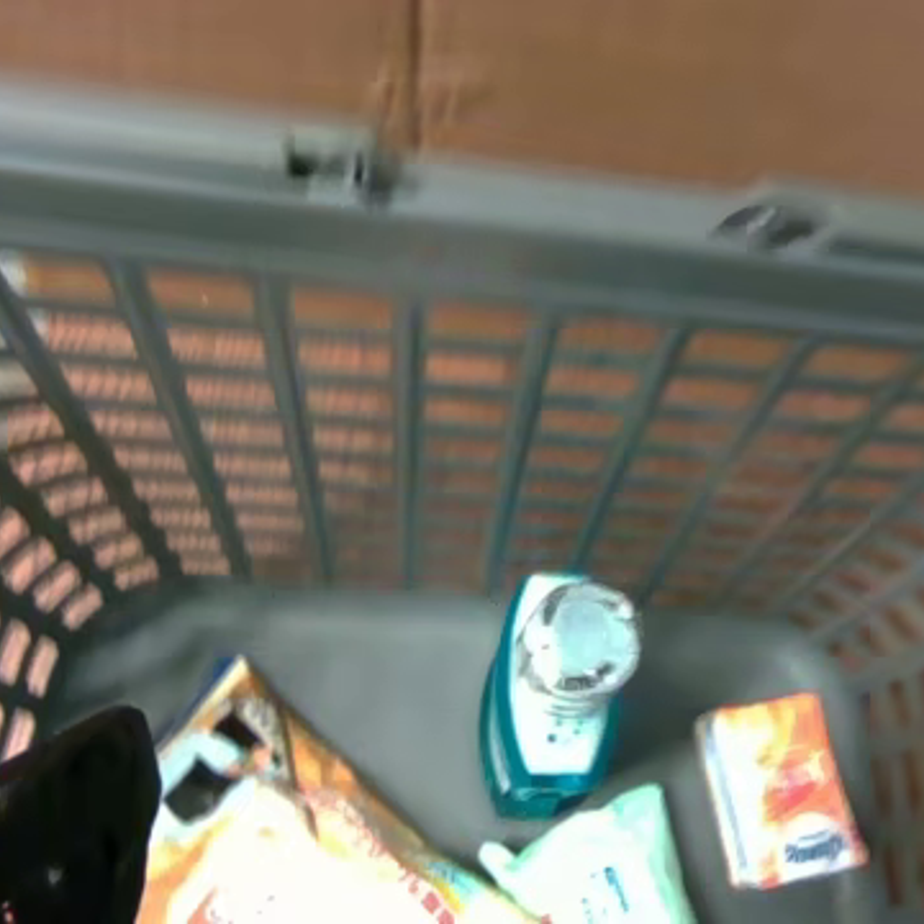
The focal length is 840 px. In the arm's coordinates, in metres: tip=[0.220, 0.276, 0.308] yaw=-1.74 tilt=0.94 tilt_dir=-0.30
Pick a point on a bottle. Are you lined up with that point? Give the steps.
Bottle: pixel (568, 653)
Going straight down, the gripper lands at: (422, 848)
Error right in the image ≈ 0.040 m
Error up in the image ≈ 0.057 m
Image right, in the arm's axes = (cos(yaw), sin(yaw)) = (cos(-1.74), sin(-1.74)) = (-0.168, -0.986)
Image up, in the arm's axes = (-sin(yaw), cos(yaw)) = (0.986, -0.168)
Move = error right * image right + error up * image up = 0.040 * (-0.168, -0.986) + 0.057 * (0.986, -0.168) = (0.049, -0.049) m
Target = tip + move = (0.220, 0.276) + (0.049, -0.049) = (0.269, 0.227) m
Distance to move = sqrt(0.049^2 + (-0.049)^2) = 0.069 m
Lined up (within 0.02 m)? 0.069 >= 0.02, so no
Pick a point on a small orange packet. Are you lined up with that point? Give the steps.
Small orange packet: pixel (789, 832)
Going straight down, the gripper lands at: (422, 848)
Error right in the image ≈ 0.154 m
Error up in the image ≈ 0.007 m
Image right, in the arm's axes = (cos(yaw), sin(yaw)) = (cos(-1.74), sin(-1.74)) = (-0.168, -0.986)
Image up, in the arm's axes = (-sin(yaw), cos(yaw)) = (0.986, -0.168)
Move = error right * image right + error up * image up = 0.154 * (-0.168, -0.986) + 0.007 * (0.986, -0.168) = (-0.019, -0.153) m
Target = tip + move = (0.220, 0.276) + (-0.019, -0.153) = (0.201, 0.123) m
Distance to move = sqrt((-0.019)^2 + (-0.153)^2) = 0.154 m
Lined up (within 0.02 m)? 0.154 >= 0.02, so no
